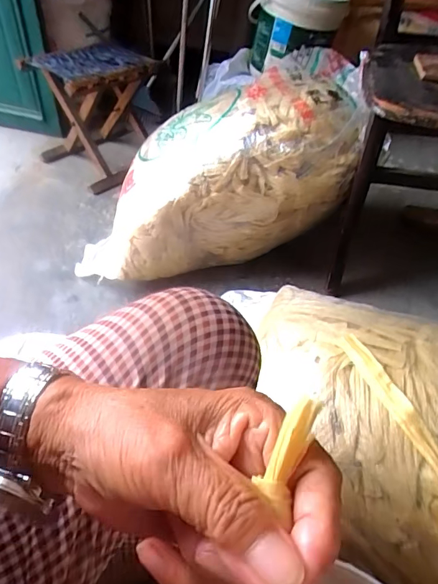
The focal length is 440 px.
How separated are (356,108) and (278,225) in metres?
0.264

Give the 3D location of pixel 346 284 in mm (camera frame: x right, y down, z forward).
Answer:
(298, -18, 1037)

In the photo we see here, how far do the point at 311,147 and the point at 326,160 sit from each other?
0.044 m

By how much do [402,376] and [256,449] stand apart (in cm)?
41.2

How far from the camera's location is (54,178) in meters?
1.334

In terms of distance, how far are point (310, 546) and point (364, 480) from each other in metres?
0.368

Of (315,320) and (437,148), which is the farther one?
(437,148)

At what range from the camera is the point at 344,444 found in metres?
0.490

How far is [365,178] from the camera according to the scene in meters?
0.813

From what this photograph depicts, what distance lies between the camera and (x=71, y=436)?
0.182 meters

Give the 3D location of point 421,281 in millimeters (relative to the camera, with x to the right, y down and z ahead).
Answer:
(489, -25, 1071)

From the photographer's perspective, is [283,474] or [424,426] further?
[424,426]

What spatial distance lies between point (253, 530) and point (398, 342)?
1.617 feet

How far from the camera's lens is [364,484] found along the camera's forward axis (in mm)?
467

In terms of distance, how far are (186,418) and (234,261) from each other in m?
0.812

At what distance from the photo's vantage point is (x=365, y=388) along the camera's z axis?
52.2 cm

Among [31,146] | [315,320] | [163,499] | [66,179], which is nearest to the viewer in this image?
[163,499]

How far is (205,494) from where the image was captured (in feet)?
0.480

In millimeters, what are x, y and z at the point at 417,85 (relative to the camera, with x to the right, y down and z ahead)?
(341, -355, 762)

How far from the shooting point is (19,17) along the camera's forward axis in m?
1.221

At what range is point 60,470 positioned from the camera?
0.633 feet

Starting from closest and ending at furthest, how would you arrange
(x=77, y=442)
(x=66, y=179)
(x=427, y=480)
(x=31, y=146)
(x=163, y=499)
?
(x=163, y=499) → (x=77, y=442) → (x=427, y=480) → (x=66, y=179) → (x=31, y=146)

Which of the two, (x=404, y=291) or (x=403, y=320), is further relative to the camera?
(x=404, y=291)
